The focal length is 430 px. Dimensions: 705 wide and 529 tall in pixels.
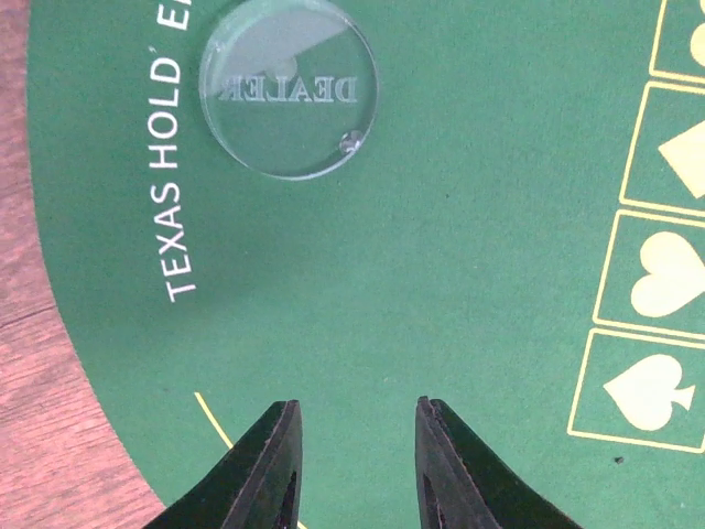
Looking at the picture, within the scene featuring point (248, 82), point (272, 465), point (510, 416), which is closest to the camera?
point (272, 465)

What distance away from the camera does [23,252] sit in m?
0.159

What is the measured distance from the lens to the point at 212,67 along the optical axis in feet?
0.478

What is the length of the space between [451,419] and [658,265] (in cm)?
12.8

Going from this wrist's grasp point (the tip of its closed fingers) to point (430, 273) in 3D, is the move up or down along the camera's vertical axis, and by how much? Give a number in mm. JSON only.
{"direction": "up", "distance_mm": 33}

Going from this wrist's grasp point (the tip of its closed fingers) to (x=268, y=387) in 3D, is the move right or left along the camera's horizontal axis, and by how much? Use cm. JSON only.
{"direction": "left", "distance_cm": 3.5}

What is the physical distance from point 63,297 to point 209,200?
0.067m

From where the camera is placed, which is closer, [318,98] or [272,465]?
[272,465]

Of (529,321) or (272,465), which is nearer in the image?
(272,465)

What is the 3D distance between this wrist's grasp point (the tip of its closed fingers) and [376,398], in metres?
0.073

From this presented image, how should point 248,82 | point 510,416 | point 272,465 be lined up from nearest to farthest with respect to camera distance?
1. point 272,465
2. point 248,82
3. point 510,416

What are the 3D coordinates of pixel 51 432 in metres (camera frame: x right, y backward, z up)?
(-0.121, -0.168, -0.065)

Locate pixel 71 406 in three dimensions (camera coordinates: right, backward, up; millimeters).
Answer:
(-112, -167, -54)

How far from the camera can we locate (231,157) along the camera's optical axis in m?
0.155

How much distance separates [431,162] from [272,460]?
117 mm

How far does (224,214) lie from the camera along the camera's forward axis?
0.516 feet

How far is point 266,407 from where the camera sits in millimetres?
166

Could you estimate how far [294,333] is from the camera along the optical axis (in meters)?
0.163

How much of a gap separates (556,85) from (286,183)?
10.3 cm

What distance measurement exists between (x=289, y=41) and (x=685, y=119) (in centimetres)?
14.4

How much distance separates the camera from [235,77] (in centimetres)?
14.6

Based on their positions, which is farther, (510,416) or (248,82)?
(510,416)

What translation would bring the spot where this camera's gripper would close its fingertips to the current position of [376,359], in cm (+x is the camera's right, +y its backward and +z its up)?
(0.7, -6.9, 0.0)

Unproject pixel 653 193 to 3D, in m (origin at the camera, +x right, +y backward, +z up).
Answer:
(0.109, -0.157, 0.028)

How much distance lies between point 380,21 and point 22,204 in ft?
0.478

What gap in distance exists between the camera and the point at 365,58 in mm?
149

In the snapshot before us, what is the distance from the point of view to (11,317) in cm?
16.3
